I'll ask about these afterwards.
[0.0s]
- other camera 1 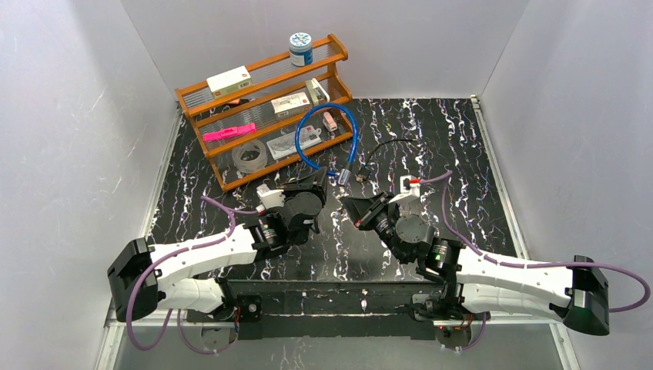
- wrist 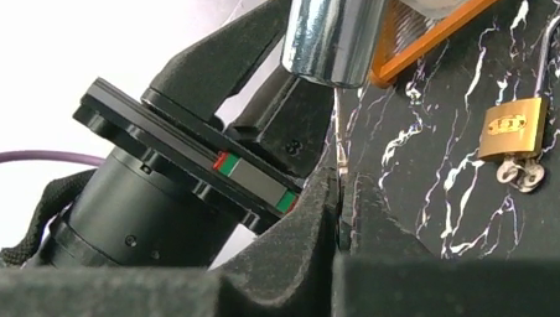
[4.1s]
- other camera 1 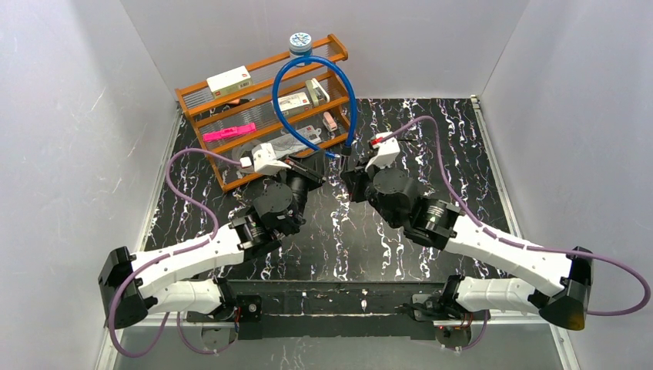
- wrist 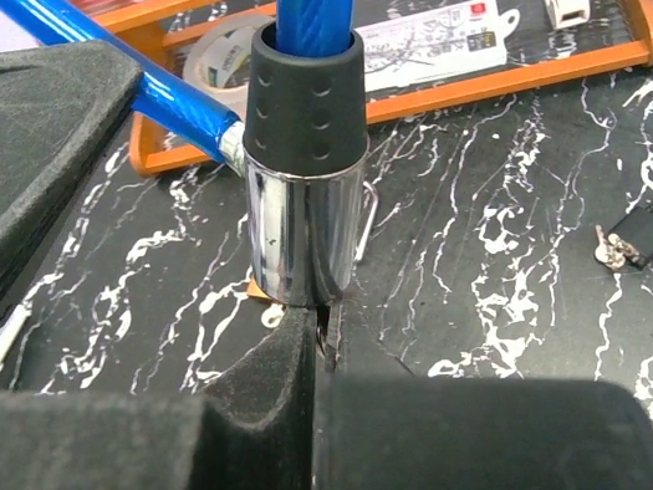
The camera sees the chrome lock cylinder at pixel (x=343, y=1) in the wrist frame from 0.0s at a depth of 12.9 cm.
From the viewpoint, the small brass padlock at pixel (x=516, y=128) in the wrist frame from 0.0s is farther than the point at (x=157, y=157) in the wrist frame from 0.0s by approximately 20.7 cm.
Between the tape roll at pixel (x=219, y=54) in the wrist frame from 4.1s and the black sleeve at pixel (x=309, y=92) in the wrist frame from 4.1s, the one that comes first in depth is the black sleeve.
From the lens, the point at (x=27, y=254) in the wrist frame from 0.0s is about 23.2 cm away.
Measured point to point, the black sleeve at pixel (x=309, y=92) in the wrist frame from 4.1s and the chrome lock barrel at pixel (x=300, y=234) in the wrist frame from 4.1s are 3.1 cm apart.
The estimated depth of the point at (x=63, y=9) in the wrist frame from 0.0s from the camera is 70.6 cm.
